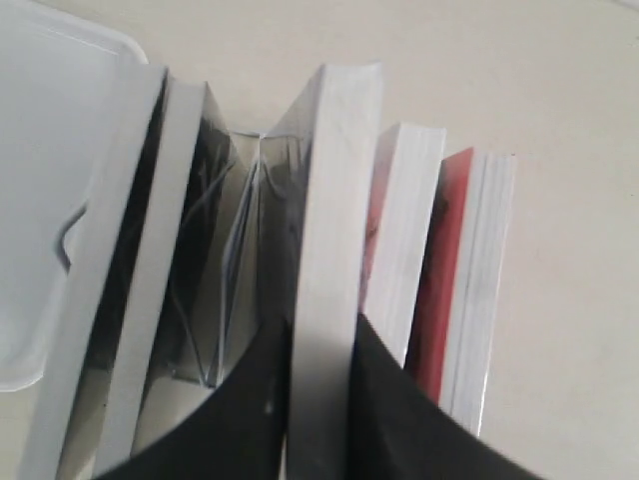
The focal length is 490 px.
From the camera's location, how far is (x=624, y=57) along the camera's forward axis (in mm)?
427

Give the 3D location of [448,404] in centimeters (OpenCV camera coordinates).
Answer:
(4.5, 6.4, 17.1)

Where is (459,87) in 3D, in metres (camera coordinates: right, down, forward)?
(0.116, -0.108, 0.405)

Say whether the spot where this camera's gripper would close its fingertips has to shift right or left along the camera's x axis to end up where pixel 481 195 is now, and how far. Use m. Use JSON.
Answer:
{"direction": "right", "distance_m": 0.059}

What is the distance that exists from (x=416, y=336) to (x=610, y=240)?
0.955 feet

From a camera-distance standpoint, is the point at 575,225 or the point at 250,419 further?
the point at 575,225

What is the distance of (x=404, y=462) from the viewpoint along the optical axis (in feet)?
0.204

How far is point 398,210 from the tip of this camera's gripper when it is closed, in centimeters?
6.8

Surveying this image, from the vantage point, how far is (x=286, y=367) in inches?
3.80

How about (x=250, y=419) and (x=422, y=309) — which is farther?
(x=422, y=309)

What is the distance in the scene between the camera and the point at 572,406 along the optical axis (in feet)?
1.296

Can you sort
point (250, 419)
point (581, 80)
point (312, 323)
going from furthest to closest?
point (581, 80) → point (312, 323) → point (250, 419)

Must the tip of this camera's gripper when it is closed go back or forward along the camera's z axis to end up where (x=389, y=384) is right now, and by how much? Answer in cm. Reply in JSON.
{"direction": "back", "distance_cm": 3.5}

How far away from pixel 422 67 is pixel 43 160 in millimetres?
296

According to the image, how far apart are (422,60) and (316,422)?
1.187 ft

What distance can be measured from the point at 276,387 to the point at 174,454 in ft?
0.083

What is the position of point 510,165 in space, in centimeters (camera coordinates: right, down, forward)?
(7.0, -2.0, 17.9)

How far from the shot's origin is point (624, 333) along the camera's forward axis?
406mm

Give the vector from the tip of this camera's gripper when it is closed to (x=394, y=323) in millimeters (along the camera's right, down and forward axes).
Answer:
(27, 3, 48)

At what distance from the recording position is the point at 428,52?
0.403 metres

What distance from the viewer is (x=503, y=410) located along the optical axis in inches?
15.24

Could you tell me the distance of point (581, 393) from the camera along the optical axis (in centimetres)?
39.7

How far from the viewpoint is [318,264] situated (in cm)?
9.4

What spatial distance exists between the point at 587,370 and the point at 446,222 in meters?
0.289

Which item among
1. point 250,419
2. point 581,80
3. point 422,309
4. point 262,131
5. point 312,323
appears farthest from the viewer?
point 581,80

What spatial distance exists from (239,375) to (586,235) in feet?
1.309
